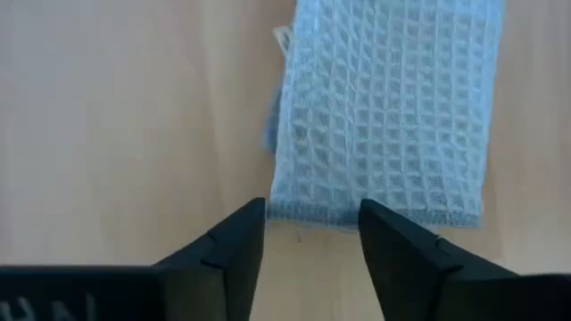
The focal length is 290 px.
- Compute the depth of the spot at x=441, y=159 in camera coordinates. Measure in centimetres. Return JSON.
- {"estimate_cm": 12.1}
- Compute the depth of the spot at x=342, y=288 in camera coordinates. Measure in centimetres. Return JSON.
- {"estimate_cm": 14.1}
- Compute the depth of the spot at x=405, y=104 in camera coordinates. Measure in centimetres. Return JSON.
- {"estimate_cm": 12.3}
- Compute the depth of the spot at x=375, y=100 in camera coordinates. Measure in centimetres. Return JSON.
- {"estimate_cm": 12.0}
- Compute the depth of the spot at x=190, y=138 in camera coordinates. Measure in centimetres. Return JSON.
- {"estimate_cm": 13.6}
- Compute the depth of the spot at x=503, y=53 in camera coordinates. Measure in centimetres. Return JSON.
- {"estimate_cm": 15.7}
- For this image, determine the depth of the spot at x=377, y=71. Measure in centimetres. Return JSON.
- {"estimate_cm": 12.2}
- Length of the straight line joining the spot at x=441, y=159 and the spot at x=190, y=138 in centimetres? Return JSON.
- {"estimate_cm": 11.2}
